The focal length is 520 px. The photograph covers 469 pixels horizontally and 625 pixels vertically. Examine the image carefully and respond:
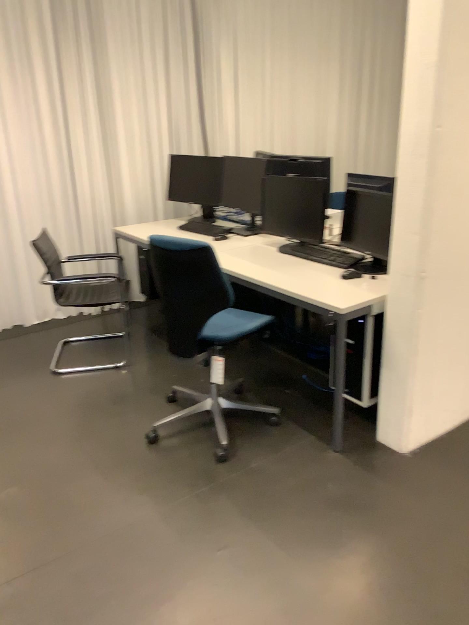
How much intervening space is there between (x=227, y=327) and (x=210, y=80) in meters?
2.79

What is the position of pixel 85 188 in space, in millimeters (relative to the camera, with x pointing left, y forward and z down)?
(1156, 4047, -919)

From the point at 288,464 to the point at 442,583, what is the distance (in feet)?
2.67

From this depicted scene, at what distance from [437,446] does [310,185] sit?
1.55m

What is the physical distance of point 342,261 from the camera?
113 inches

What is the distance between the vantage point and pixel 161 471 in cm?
235

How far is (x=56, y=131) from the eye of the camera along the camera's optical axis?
382cm

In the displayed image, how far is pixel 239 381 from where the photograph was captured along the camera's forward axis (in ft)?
9.45

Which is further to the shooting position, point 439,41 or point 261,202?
point 261,202

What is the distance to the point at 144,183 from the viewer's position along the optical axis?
171 inches

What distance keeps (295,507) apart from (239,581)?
1.41 feet

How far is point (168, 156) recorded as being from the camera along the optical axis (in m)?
4.32

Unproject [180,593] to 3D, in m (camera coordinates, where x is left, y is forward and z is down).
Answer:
(0.18, 1.73, 0.96)

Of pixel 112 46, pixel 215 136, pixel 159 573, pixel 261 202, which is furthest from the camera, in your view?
pixel 215 136

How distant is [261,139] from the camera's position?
4723 millimetres

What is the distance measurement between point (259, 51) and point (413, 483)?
150 inches

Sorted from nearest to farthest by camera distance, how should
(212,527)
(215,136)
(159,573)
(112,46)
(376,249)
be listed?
(159,573) → (212,527) → (376,249) → (112,46) → (215,136)

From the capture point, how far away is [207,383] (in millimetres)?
3070

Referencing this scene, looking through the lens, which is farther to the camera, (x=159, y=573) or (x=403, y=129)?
(x=403, y=129)

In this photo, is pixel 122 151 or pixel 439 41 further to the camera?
pixel 122 151

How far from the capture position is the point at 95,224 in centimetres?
417

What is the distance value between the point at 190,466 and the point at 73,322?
85.6 inches

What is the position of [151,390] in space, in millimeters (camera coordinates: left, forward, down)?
(487, 3074, 505)
